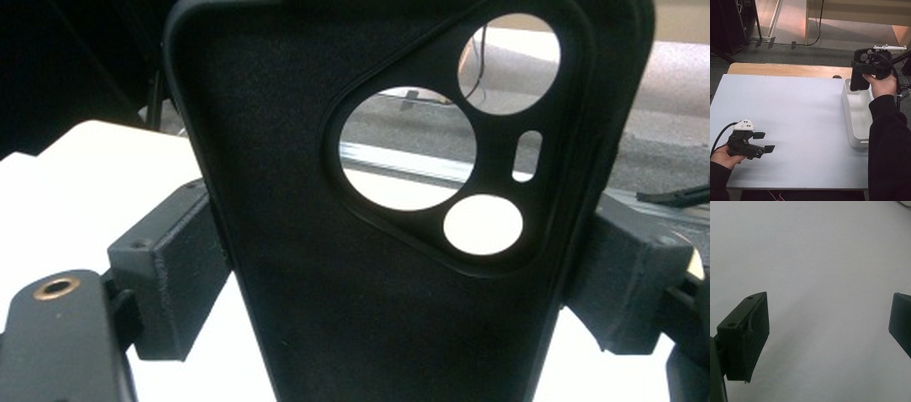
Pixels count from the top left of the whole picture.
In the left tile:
Q: Find which of the spot at (x=127, y=222) and the black phone case located at (x=377, y=251) lies farther from the camera.
A: spot at (x=127, y=222)
Q: Estimate how far from the lens the spot at (x=96, y=239) is. Report lengths in centimeters.
A: 38.7
Q: Calculate the distance from the spot at (x=399, y=135) to the spot at (x=245, y=321). Report lengths in centimeters.
A: 118.1
Q: The spot at (x=396, y=106) is it farther from camera than the spot at (x=261, y=193)? Return a boolean.
A: true
Q: Is the spot at (x=154, y=173) nearer to the camera than the spot at (x=399, y=135), or the other way round?
A: spot at (x=154, y=173)
Q: What's the camera depth reading for the spot at (x=245, y=321)? Report lengths in centimeters.
A: 30.7
Q: How far is the black phone case located at (x=377, y=251) from the spot at (x=96, y=239)? Report lengths in centimeters.
A: 42.1
